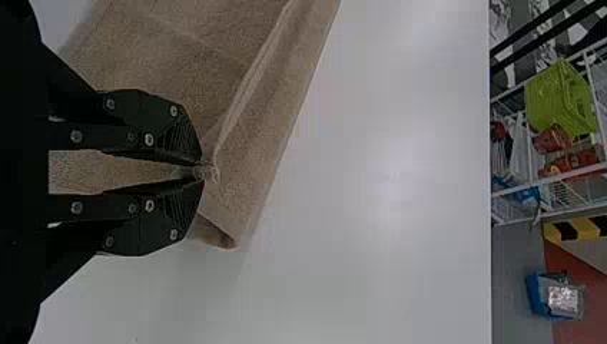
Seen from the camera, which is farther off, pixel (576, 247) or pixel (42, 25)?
pixel (576, 247)

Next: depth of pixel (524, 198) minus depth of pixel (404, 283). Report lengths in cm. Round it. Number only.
108

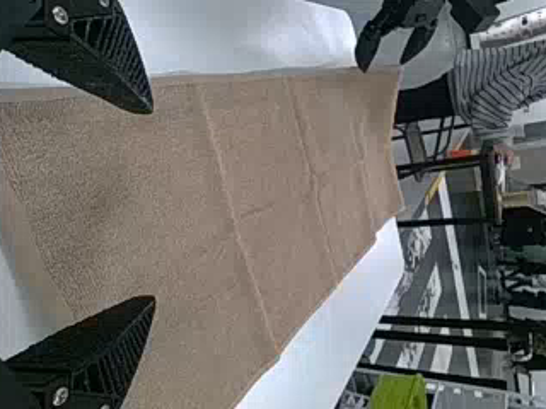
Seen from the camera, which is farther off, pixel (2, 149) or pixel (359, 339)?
pixel (359, 339)

